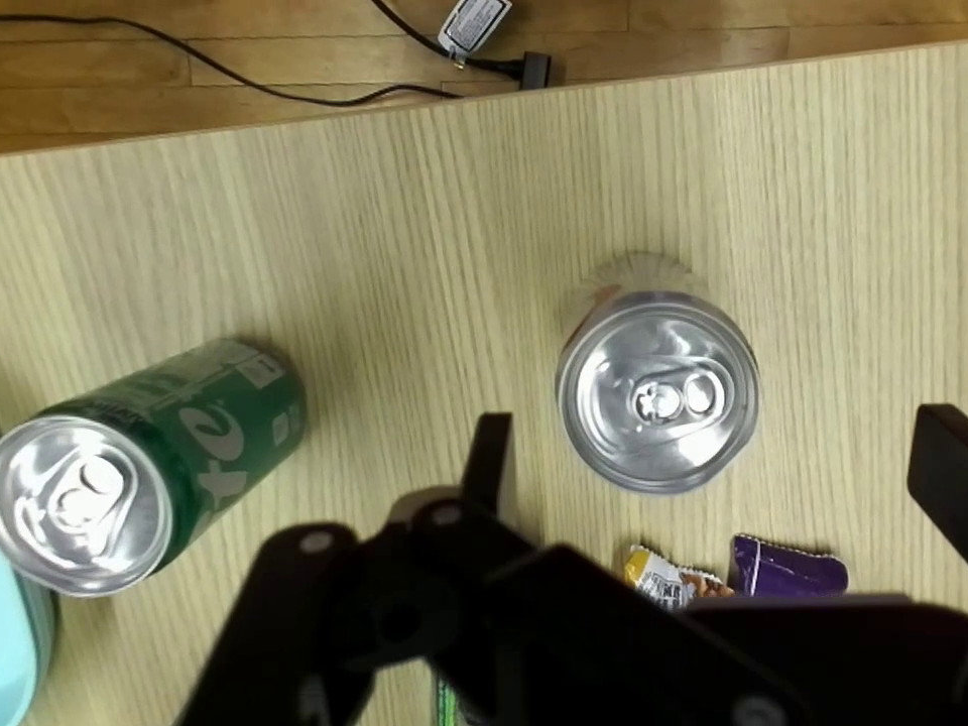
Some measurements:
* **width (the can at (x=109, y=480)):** 5.3 cm
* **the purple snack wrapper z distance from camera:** 31.3 cm
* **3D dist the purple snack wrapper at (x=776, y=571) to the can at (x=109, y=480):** 24.6 cm
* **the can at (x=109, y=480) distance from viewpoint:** 20.6 cm
